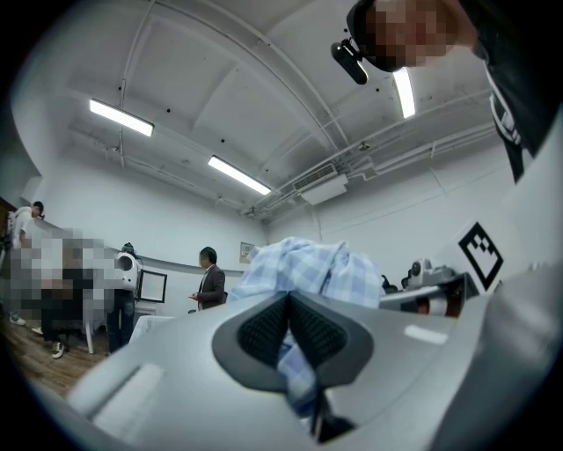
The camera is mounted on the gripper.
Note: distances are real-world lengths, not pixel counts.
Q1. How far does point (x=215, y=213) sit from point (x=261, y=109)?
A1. about 2.43 m

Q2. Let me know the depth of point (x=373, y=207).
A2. about 2.28 m

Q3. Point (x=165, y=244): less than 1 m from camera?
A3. nope

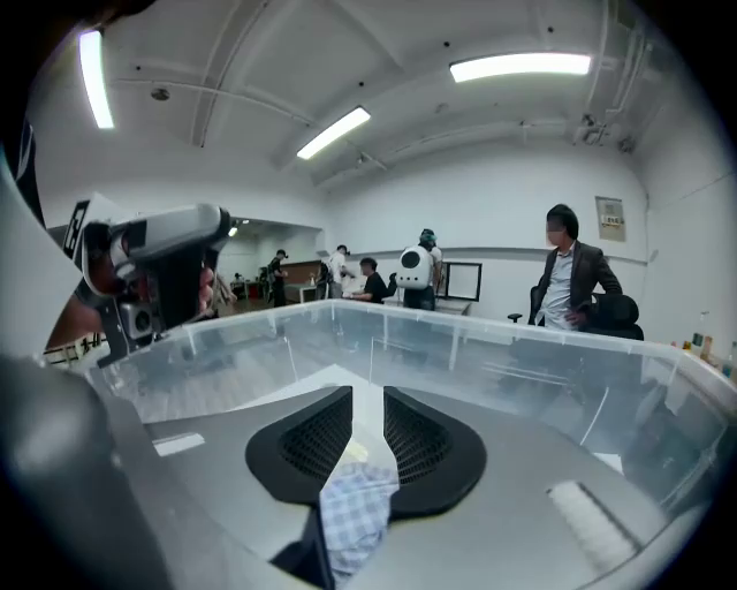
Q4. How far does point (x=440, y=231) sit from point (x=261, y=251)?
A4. about 7.22 m

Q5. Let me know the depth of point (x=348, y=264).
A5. about 3.82 m

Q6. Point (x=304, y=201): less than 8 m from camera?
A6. yep

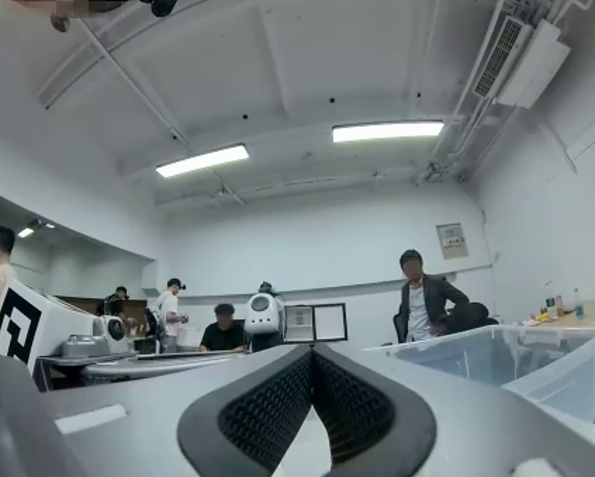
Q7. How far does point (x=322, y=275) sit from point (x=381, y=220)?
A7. about 1.24 m

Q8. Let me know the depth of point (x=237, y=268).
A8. about 3.37 m

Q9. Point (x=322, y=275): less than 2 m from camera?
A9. nope

